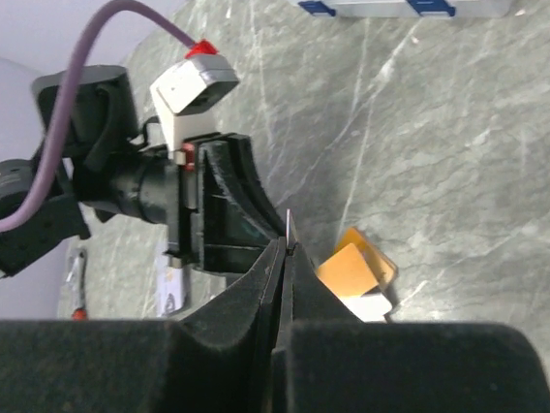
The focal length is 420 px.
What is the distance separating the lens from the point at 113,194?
13.43 inches

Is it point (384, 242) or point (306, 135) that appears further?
point (306, 135)

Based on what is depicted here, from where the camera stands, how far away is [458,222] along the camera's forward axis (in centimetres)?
26.3

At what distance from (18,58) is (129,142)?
0.651 meters

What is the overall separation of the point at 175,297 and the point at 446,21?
1.270 ft

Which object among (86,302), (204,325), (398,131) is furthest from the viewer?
(86,302)

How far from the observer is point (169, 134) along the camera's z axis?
30.1 centimetres

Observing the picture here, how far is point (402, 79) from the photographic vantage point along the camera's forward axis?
317 millimetres

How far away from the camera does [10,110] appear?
83.9cm

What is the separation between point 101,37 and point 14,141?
27.2cm

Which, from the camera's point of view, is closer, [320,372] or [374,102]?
[320,372]

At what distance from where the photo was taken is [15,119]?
0.843m

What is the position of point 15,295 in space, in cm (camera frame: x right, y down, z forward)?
(-47.1, 16.1, 79.7)

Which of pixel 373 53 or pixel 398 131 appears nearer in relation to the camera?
pixel 398 131

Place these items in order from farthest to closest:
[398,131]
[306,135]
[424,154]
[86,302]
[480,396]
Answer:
[86,302], [306,135], [398,131], [424,154], [480,396]

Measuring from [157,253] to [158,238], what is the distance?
0.092ft

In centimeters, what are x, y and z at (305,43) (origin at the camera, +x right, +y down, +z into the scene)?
(3.1, -16.3, 41.5)

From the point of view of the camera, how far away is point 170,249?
1.058 feet

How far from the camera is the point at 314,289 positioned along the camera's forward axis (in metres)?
0.097

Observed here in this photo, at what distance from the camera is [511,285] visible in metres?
0.233

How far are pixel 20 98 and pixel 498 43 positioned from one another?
88.2cm

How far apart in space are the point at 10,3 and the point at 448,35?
689 millimetres

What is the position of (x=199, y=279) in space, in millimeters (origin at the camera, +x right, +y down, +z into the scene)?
(-83, 81, 477)
